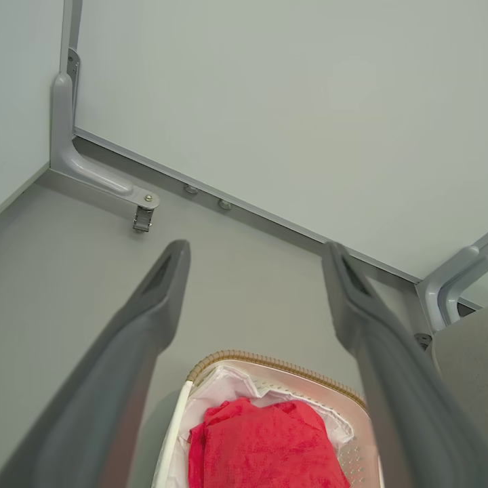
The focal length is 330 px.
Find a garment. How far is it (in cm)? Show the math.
Position in the image: (262, 448)
Endpoints: (191, 442), (329, 442)
Size in the image = 329 - 191 = 138 px
Actual size: about 17.6 cm
Depth = focal length * actual size / size in the image = 330 * 17.6 / 138 = 42.1 cm
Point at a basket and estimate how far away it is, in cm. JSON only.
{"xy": [274, 373], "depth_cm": 46.1}
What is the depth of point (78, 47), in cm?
58.5
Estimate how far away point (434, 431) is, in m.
0.056
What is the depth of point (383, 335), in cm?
7.5
